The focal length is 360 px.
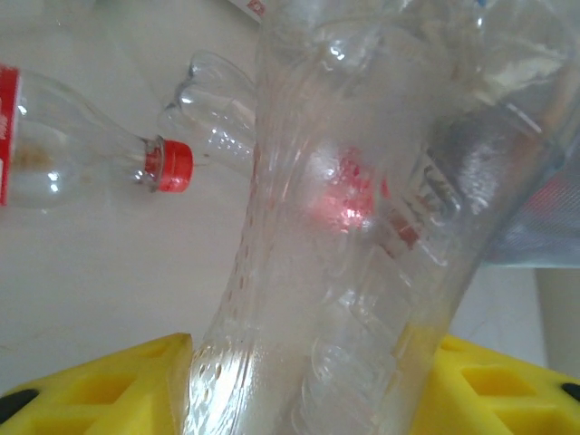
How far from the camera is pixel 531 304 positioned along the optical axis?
0.596 meters

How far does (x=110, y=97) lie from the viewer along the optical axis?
223 millimetres

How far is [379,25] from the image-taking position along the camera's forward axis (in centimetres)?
22.3

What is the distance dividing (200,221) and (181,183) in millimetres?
51

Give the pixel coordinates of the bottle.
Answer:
[363, 227]

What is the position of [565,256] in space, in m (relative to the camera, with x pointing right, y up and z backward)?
(0.304, -0.044, -0.390)

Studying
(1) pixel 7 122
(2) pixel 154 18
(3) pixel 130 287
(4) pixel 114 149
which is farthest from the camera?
(2) pixel 154 18

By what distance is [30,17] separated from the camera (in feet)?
0.665

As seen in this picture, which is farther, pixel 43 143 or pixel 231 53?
pixel 231 53

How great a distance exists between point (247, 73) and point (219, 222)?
130mm

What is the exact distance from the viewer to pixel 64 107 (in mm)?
156

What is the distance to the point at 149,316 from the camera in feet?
0.708

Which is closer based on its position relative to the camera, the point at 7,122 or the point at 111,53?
the point at 7,122

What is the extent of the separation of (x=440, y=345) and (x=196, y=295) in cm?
18.4

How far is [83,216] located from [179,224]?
0.057 m

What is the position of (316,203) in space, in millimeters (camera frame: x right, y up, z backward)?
(13, 7, -182)

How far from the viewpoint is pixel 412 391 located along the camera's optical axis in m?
0.078

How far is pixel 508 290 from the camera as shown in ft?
1.800
